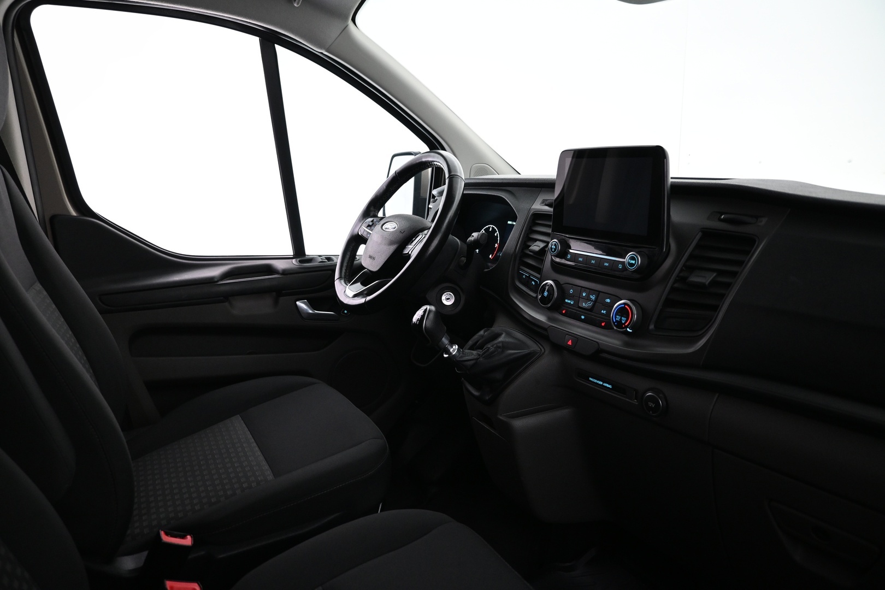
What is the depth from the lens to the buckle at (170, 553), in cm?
82.5
